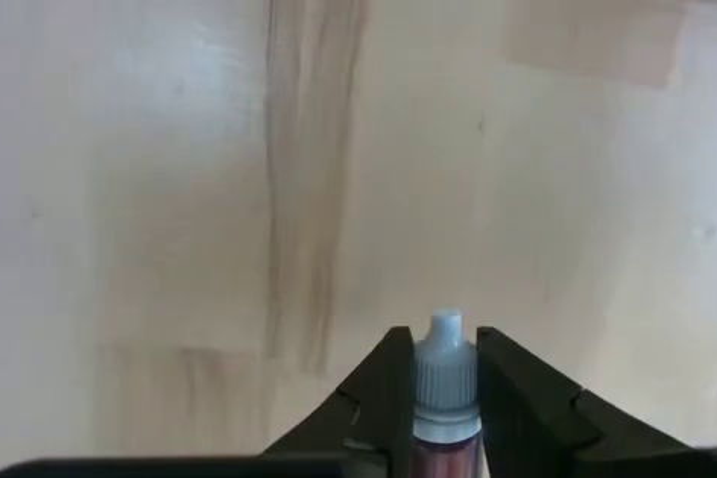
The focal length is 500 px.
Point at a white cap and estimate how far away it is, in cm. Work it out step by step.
Position in the image: (447, 410)
Opposite edges: (447, 310), (447, 442)
Size in pixels = 442 - 310 = 132 px
Physical size ~ 2.6 cm
Depth = focal length * physical size / size in pixels = 500 * 2.6 / 132 = 9.8 cm
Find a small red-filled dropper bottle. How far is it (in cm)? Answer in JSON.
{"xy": [447, 442], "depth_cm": 9.9}
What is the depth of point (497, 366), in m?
0.084
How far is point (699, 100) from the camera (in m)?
0.124
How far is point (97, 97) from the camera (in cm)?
10.6
